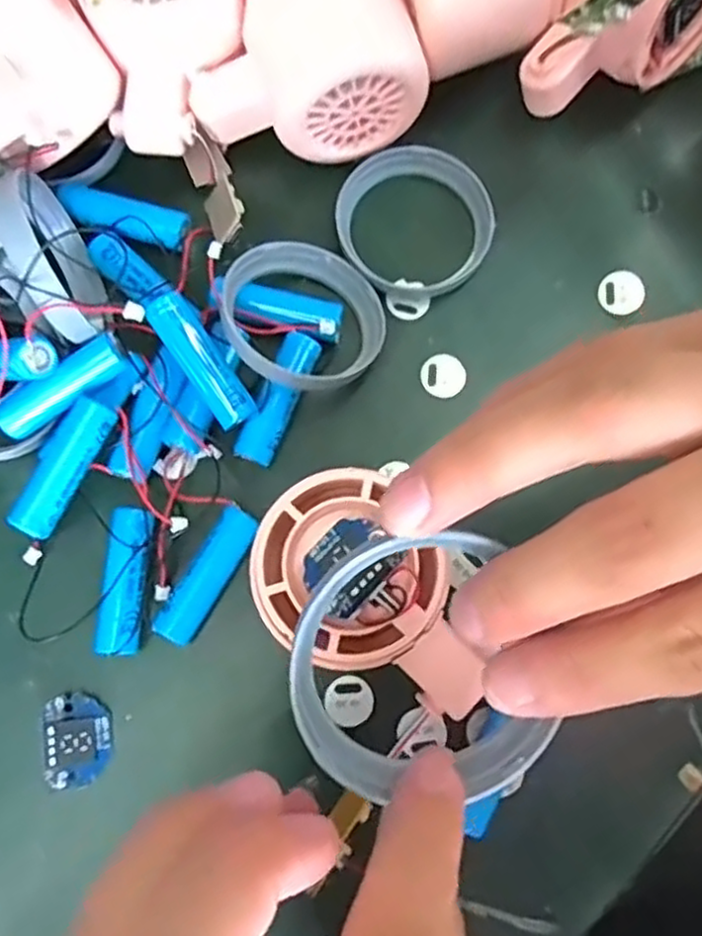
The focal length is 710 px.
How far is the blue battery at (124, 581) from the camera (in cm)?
24.2
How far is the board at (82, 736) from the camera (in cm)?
23.6
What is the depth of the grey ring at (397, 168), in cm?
27.0
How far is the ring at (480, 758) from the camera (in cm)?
15.1
